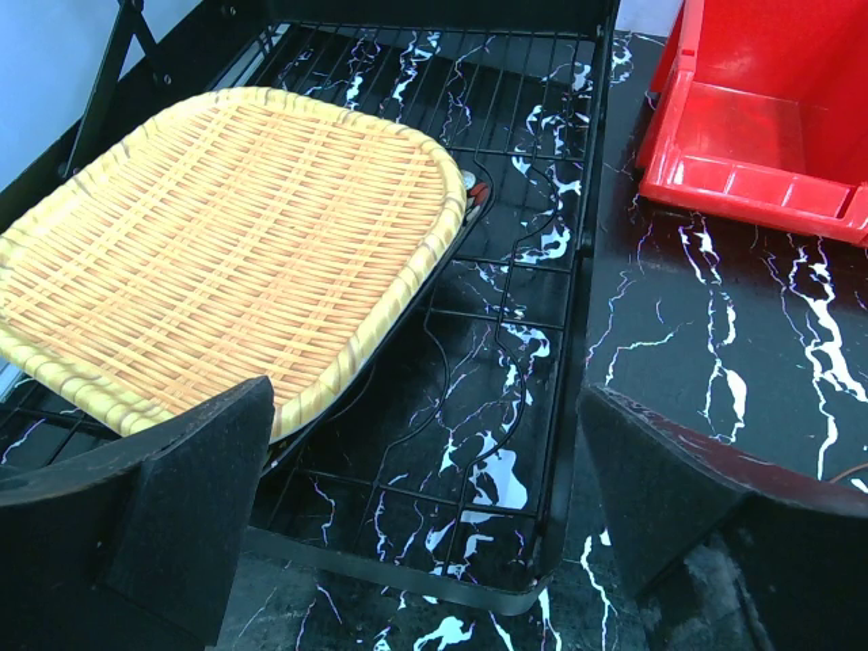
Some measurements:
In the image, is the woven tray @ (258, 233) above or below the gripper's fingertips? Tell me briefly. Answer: The woven tray @ (258, 233) appears above the gripper's fingertips in the image.
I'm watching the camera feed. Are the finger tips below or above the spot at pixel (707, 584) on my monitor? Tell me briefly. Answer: In the image, the finger tips are above the spot at pixel (707, 584).
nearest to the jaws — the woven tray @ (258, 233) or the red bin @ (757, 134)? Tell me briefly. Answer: Looks like the woven tray.
